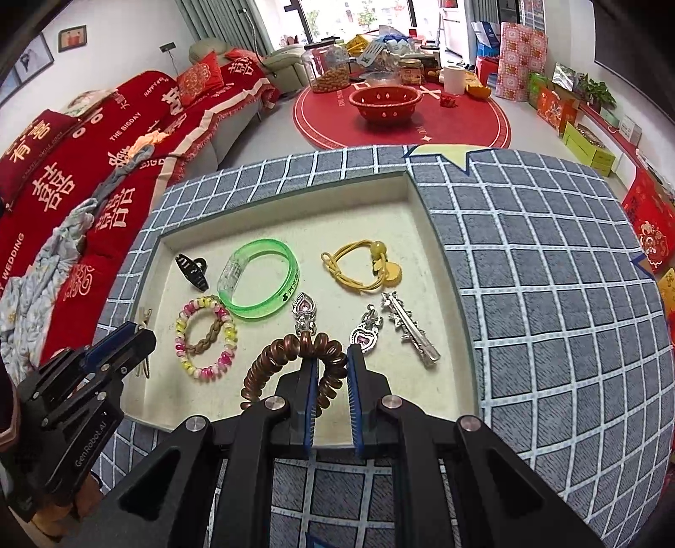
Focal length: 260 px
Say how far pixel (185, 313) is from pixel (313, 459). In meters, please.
0.164
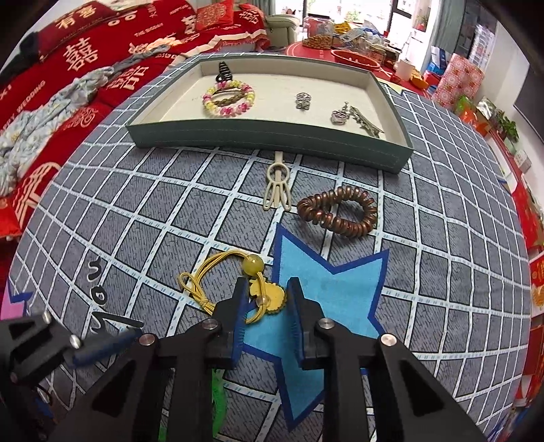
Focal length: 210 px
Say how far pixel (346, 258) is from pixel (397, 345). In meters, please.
0.081
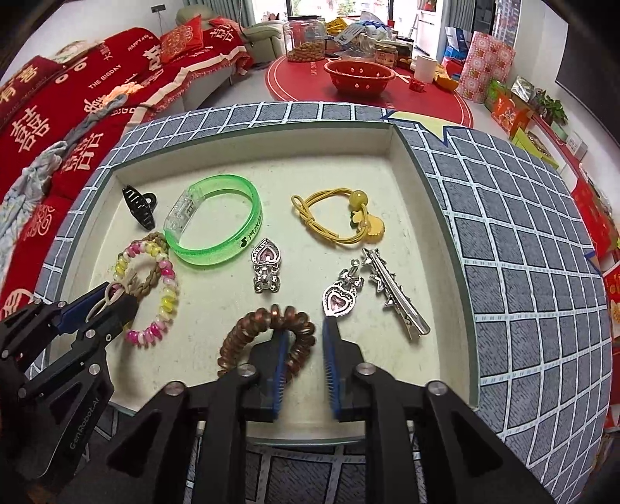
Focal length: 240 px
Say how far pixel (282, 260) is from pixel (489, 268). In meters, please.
0.156
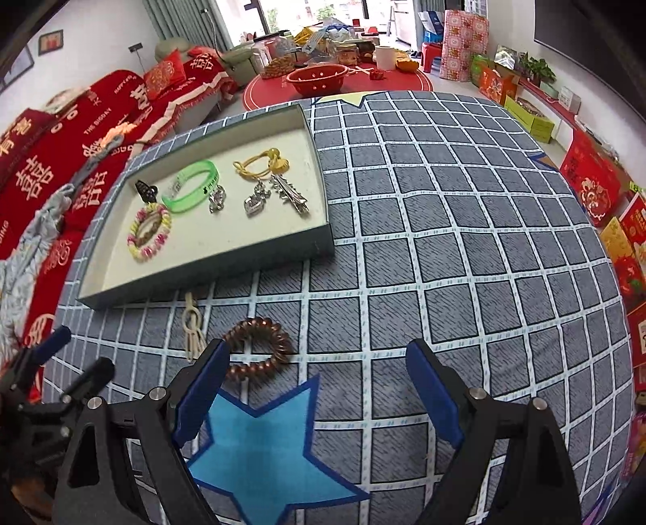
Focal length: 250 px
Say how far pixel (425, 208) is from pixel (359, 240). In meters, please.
0.064
